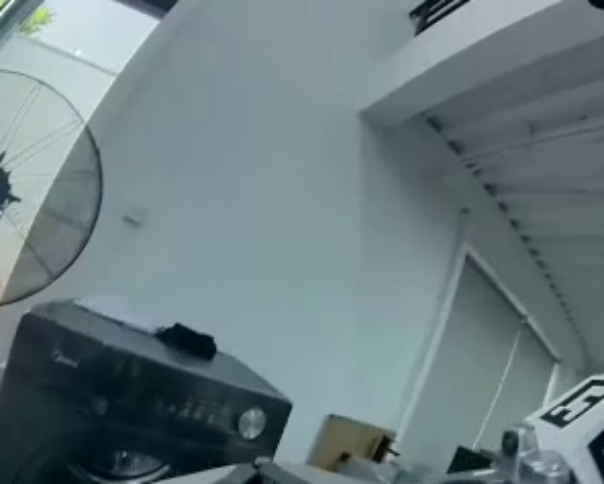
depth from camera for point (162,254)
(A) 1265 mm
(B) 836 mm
(A) 1265 mm
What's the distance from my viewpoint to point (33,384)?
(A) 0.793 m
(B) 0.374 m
(B) 0.374 m
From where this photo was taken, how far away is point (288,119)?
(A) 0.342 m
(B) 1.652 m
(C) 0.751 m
(B) 1.652 m
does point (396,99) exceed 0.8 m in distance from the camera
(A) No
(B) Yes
(B) Yes
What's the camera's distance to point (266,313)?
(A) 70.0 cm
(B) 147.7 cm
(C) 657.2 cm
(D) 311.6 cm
(B) 147.7 cm
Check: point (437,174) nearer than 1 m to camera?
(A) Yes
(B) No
(B) No
